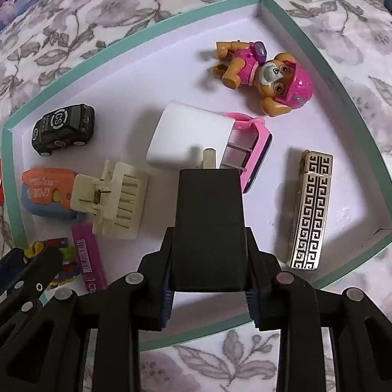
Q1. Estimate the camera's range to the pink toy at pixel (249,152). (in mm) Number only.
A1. 148

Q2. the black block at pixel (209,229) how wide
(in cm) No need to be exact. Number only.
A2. 3

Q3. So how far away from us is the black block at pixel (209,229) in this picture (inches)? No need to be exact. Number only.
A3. 4

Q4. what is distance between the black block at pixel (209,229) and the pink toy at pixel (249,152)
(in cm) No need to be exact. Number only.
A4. 7

